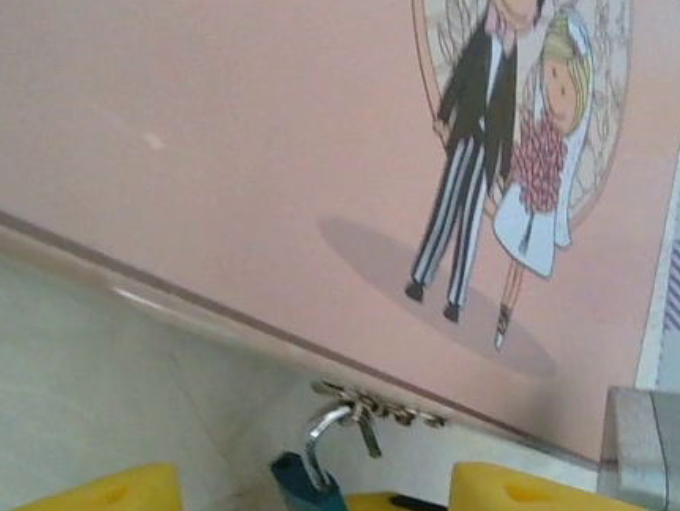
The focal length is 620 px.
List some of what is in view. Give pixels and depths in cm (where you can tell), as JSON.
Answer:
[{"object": "tin", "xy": [209, 117], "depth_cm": 8.2}, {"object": "hasp", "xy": [366, 407]}, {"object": "padlock", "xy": [319, 503], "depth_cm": 15.9}]

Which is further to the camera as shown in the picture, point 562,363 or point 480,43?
point 562,363

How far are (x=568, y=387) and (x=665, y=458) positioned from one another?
45mm

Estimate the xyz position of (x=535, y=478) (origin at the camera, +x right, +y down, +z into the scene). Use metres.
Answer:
(0.026, 0.030, 0.084)

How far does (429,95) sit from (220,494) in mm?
145

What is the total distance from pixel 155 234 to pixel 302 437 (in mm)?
163

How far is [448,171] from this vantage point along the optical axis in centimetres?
12.6

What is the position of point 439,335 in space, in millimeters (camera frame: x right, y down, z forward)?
(20, 16, 127)

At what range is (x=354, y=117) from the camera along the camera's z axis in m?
0.10

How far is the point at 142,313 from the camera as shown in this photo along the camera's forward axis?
6.78 inches

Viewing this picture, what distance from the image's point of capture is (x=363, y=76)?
10.5 centimetres

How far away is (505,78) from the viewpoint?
5.53 inches

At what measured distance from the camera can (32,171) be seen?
0.07 meters

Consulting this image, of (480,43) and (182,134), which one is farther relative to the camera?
(480,43)

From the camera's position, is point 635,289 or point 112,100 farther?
point 635,289

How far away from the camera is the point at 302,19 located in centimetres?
9.3

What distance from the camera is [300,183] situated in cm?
9.6

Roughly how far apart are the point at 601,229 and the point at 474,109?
0.08 meters
